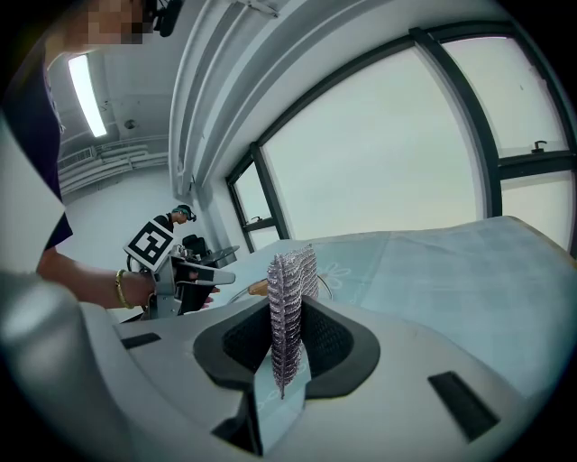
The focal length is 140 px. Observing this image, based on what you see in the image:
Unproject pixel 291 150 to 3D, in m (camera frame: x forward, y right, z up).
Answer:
(1.182, 0.039, 0.747)

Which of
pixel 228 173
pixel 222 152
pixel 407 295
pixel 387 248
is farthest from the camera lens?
pixel 228 173

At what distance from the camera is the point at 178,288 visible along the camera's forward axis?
0.556 feet

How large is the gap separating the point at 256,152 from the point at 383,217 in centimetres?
139.7

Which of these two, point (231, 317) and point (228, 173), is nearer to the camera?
point (231, 317)

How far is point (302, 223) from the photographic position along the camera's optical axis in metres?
1.385

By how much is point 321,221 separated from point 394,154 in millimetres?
768

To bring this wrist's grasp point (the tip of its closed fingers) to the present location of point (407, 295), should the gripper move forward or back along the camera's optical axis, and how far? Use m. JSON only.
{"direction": "forward", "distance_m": 0.094}

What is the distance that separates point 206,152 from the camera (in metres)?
1.535

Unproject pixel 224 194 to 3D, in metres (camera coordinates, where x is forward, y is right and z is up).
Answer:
(2.070, -1.038, 0.566)

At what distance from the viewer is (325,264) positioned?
18.14 inches

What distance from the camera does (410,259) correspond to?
0.966 ft

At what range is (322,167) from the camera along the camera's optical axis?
1.031 m

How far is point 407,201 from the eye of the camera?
2.223ft

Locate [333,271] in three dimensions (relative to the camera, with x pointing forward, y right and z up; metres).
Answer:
(0.404, 0.143, -0.132)

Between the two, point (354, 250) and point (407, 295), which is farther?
point (354, 250)

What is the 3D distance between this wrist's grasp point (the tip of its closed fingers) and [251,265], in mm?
639

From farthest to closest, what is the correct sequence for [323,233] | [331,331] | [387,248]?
[323,233], [387,248], [331,331]

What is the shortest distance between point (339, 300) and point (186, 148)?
6.608 ft

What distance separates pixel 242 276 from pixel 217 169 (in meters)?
1.706

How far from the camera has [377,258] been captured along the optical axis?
0.375 m

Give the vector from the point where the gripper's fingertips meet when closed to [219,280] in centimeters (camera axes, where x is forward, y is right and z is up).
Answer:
(11.1, -11.3, -3.7)

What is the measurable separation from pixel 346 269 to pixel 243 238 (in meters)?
2.039

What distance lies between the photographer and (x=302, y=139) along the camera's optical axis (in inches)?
41.93

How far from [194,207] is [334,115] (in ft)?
9.057

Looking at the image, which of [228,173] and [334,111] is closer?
[334,111]

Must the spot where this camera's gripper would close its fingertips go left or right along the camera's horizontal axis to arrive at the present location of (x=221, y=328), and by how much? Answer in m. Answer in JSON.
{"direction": "left", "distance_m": 0.026}
